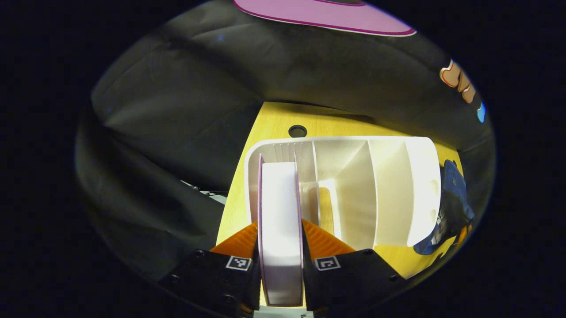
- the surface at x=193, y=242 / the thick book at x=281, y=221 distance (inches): 27.4
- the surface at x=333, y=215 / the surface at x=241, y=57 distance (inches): 17.4
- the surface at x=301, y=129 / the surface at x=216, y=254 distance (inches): 16.3
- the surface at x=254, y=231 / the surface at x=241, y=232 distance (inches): 0.4
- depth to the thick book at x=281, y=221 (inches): 4.1
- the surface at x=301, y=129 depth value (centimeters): 42.5
